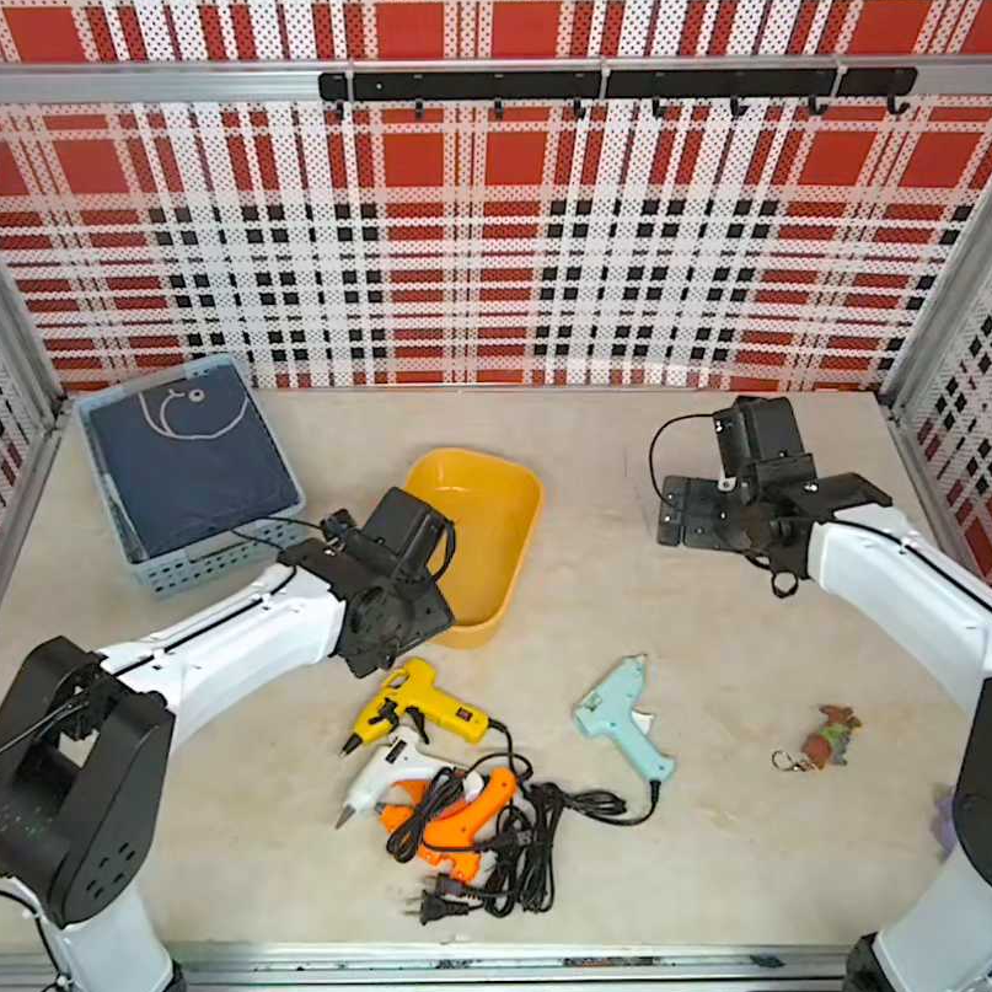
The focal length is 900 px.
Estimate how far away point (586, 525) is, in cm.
111.8
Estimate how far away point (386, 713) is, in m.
0.91
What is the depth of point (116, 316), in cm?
119.0
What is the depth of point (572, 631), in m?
1.01
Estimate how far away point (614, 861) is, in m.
0.84
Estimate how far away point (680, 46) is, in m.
0.91
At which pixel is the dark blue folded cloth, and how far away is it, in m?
(186, 460), 1.082 m
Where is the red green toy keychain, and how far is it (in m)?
(827, 745), 0.904 m
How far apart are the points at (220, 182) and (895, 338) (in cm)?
89.3
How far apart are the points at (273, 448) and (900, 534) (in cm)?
69.6
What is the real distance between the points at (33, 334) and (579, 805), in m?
0.91
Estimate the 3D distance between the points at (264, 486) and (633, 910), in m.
0.59
